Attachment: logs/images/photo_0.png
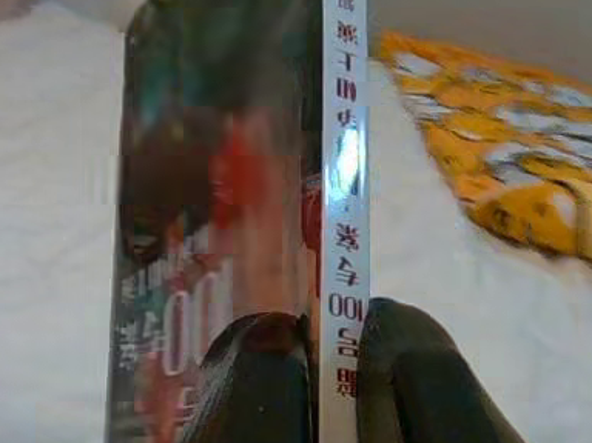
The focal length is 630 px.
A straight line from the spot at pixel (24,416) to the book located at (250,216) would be 24.1 centimeters long.
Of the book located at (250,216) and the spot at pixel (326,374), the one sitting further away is the book located at (250,216).
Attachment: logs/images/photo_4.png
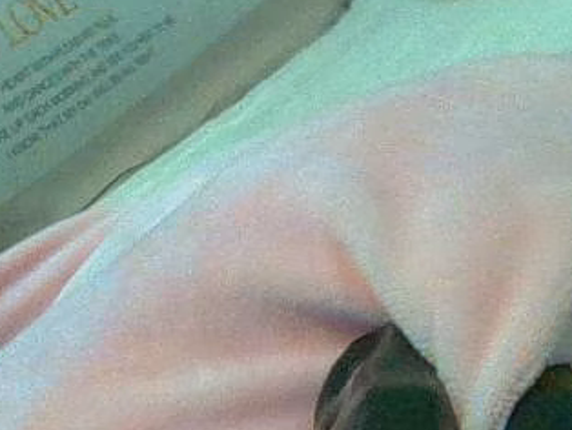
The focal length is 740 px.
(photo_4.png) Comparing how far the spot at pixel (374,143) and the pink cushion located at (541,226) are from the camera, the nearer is the pink cushion located at (541,226).
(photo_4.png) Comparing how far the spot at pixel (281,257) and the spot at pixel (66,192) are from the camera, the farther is the spot at pixel (66,192).
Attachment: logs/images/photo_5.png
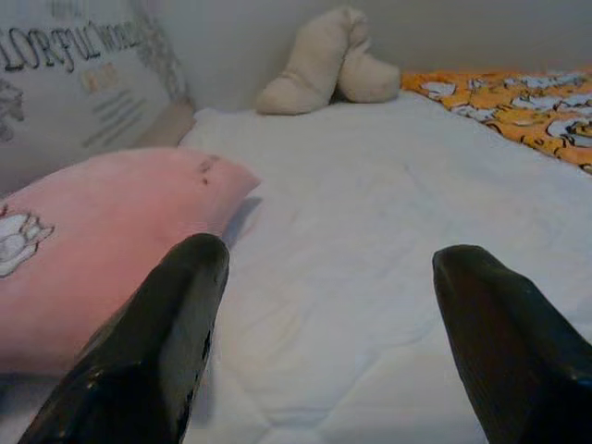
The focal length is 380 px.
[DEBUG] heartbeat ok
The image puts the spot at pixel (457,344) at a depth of 9.1 centimeters.
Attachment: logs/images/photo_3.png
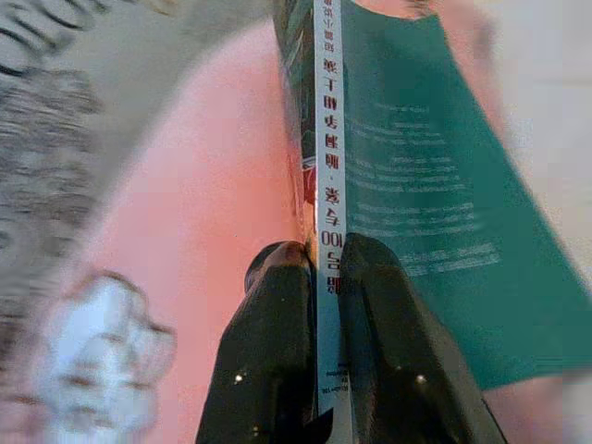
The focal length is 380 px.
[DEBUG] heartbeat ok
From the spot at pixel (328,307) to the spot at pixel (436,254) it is 5.4 centimeters.
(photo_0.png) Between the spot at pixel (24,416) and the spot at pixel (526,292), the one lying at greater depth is the spot at pixel (526,292).
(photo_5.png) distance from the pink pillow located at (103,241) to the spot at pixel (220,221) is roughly 15.4 centimeters
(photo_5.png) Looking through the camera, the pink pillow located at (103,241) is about 32.2 centimeters away.
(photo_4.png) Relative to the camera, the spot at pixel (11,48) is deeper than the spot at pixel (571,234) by 81.7 centimeters.
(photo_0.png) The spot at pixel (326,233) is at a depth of 9.0 centimeters.
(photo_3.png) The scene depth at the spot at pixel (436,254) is 12.0 centimeters.
